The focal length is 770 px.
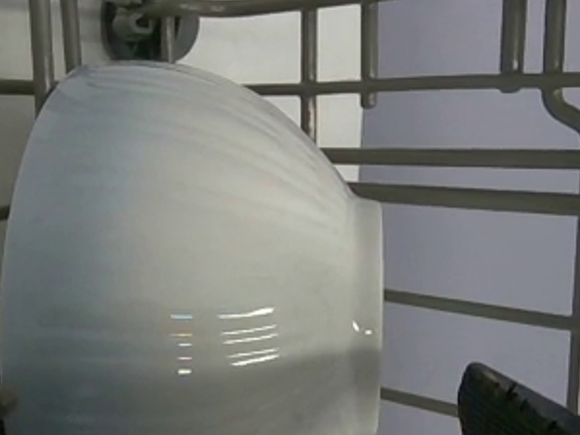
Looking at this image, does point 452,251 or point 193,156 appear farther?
point 452,251

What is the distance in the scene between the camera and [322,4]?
0.215 meters

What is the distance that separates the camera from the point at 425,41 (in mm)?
426

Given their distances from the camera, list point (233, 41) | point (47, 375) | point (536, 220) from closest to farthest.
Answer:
point (47, 375), point (233, 41), point (536, 220)

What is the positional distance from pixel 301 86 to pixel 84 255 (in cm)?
11.9

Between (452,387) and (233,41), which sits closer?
(233,41)

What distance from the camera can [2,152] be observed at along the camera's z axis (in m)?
0.221

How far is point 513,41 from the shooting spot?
189mm

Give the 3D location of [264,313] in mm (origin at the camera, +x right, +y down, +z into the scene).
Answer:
(-5, 17, 133)

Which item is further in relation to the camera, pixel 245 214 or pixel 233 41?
pixel 233 41

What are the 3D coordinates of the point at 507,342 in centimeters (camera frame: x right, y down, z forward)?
(11.6, 6.8, 41.4)

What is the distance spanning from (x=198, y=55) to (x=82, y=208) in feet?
0.578

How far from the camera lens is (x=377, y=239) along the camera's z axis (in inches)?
6.18

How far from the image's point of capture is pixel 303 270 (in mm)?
140

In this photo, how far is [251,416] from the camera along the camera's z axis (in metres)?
0.133

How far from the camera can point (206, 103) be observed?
0.143 metres

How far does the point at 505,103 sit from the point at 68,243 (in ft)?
1.063

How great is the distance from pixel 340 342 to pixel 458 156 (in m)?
0.076

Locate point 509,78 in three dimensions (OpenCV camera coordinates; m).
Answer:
(0.052, -0.033, 0.189)

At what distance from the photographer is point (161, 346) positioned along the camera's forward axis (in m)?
0.124

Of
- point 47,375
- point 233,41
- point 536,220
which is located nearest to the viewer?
point 47,375

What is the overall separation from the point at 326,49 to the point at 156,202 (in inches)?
10.08
